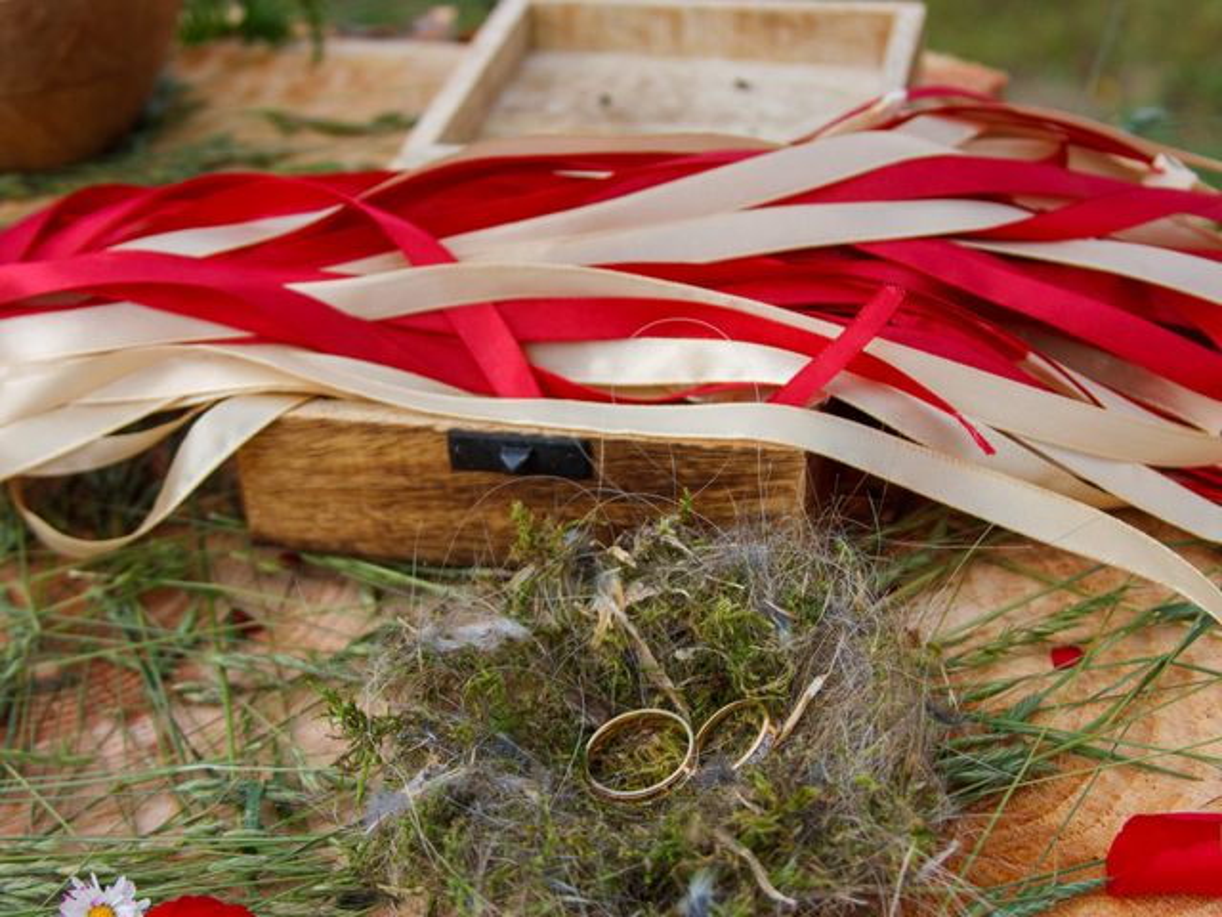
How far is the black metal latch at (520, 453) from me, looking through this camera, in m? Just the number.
0.521
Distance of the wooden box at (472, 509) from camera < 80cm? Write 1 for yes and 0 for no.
1
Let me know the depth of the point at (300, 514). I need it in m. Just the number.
0.553
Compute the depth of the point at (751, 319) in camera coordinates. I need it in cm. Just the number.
53.6
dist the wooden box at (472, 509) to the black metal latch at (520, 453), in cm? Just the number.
2.5
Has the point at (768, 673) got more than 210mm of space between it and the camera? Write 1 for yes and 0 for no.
1
